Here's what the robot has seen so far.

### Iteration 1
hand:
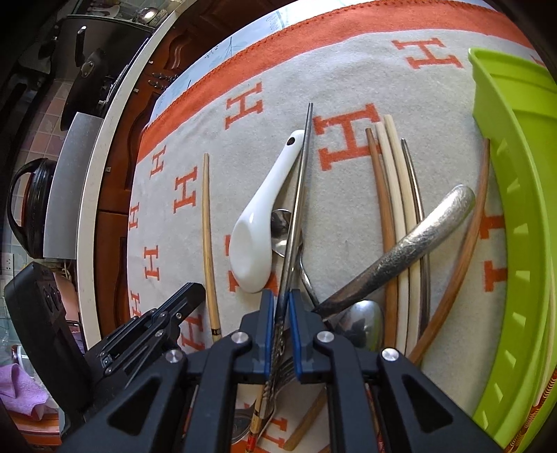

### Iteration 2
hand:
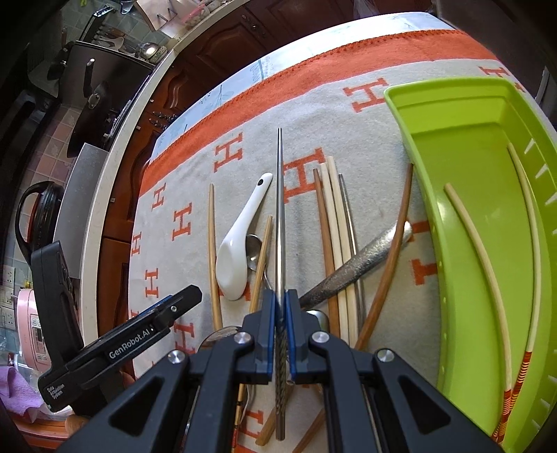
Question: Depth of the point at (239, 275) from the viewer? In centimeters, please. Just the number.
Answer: 17.5

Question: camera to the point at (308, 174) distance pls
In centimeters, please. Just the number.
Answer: 17.2

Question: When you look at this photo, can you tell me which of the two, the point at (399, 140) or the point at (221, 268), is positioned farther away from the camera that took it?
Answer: point at (221, 268)

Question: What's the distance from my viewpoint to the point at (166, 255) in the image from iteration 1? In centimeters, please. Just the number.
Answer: 22.5

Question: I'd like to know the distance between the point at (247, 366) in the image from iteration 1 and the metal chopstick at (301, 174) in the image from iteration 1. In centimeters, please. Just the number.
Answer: 11.0

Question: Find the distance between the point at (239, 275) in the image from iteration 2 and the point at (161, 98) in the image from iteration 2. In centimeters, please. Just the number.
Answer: 72.9

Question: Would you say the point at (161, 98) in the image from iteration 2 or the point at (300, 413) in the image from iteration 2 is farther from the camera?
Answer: point at (161, 98) in the image from iteration 2

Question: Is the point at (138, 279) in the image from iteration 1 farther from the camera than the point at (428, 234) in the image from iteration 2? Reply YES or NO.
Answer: YES

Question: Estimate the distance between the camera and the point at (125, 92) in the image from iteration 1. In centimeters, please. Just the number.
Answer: 32.4

